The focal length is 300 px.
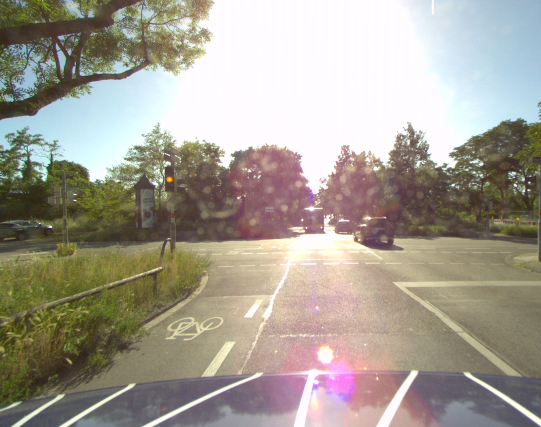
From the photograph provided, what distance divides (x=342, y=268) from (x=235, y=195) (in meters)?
33.6

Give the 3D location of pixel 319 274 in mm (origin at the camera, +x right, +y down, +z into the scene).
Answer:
(1448, 1776, 8537)

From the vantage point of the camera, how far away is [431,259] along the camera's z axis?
9.25 metres

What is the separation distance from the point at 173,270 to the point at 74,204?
10128 mm

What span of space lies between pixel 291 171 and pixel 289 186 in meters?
4.02

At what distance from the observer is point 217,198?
131ft

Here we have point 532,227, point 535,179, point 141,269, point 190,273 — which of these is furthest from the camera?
point 532,227

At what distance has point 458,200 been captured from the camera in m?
43.6

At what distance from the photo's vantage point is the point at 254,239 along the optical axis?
25.0 meters

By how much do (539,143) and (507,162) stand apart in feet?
111

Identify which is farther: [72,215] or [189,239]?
[72,215]

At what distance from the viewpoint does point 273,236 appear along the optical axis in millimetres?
27716

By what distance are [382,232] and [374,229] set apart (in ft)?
1.37

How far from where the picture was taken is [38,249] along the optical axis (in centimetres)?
1998

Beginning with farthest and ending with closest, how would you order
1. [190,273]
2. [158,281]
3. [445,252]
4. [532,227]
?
[532,227], [445,252], [190,273], [158,281]

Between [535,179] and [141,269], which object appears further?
[535,179]

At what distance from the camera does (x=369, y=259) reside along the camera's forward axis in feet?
32.0

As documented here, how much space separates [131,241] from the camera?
82.3 feet

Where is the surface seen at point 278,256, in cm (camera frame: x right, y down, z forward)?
(45, 187, 1313)

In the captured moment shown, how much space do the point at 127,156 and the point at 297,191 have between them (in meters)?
21.5

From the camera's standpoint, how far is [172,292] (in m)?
6.22

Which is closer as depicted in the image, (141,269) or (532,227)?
(141,269)

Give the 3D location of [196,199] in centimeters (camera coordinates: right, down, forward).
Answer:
(-840, -160, 3715)
